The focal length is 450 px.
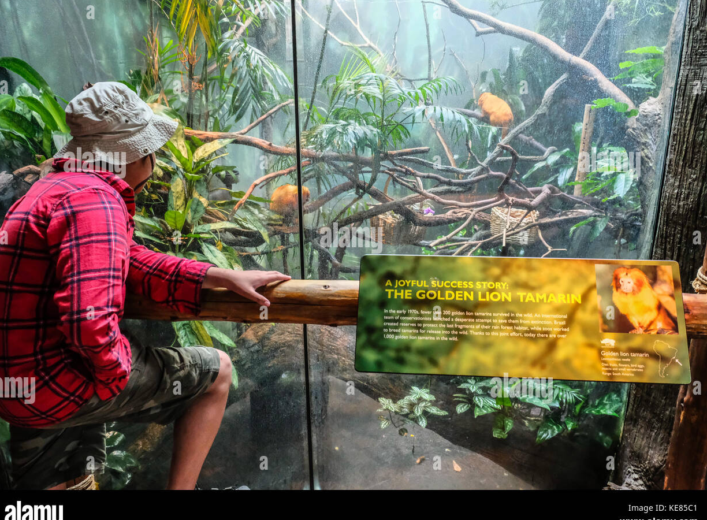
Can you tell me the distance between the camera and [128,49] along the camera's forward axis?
7.29 feet

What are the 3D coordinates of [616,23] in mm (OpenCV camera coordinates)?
(1157, -1040, 2004)

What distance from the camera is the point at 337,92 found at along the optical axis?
6.98 ft

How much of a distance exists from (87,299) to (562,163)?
1.99 meters

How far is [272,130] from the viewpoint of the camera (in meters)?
2.15

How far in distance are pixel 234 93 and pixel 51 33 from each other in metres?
0.94

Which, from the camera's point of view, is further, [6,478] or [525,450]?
[525,450]

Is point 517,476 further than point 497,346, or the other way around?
point 517,476

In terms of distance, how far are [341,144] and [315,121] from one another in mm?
163

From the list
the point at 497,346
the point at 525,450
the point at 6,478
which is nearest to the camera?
the point at 497,346

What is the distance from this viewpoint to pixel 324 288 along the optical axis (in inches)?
57.0

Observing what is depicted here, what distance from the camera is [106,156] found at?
1274 mm

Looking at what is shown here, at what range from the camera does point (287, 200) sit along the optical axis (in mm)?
2178

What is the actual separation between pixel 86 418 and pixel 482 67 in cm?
209

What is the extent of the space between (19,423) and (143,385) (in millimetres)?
330

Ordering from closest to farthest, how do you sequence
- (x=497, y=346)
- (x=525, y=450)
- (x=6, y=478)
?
(x=497, y=346) < (x=6, y=478) < (x=525, y=450)

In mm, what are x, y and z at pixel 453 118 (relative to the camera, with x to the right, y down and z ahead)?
(464, -657, 2112)

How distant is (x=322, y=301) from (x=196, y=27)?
60.9 inches

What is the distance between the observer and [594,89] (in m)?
2.08

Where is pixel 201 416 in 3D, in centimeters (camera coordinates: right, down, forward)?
(-52, 54, 155)

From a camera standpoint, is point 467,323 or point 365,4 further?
point 365,4

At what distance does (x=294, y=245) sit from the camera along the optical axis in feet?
7.25

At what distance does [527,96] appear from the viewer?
209 cm
